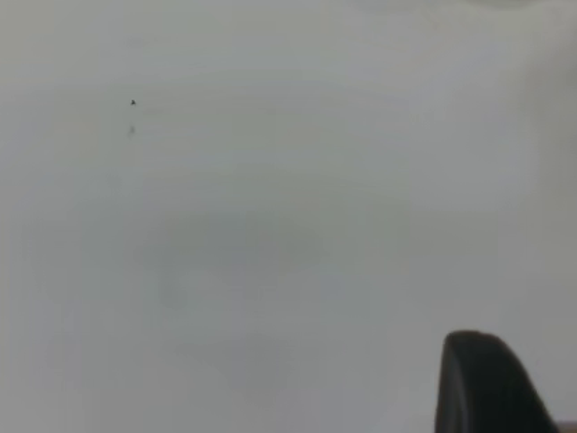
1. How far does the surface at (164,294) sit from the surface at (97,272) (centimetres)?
4.4 centimetres
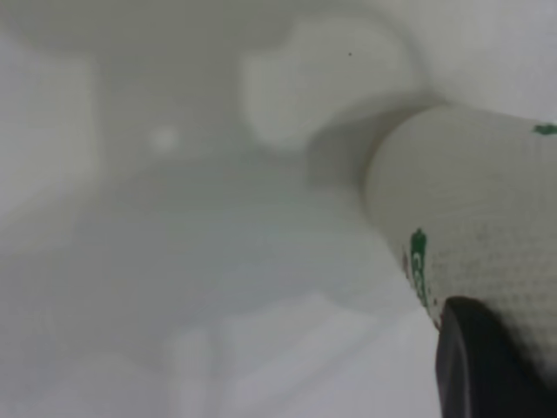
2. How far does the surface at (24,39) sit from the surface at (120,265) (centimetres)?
8.9 centimetres
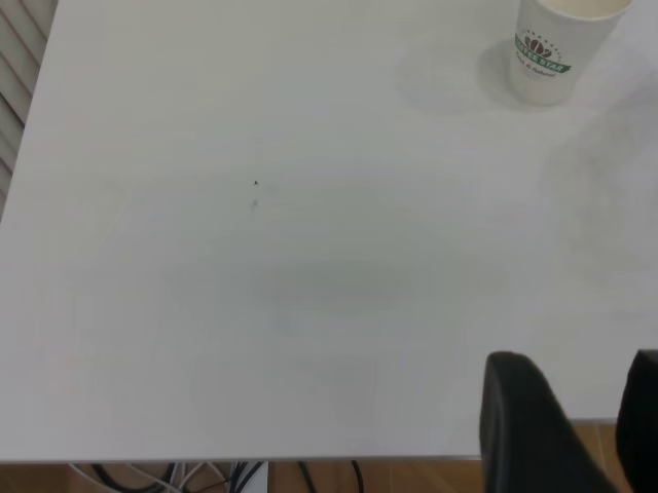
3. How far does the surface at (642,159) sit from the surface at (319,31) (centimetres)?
33.1 centimetres
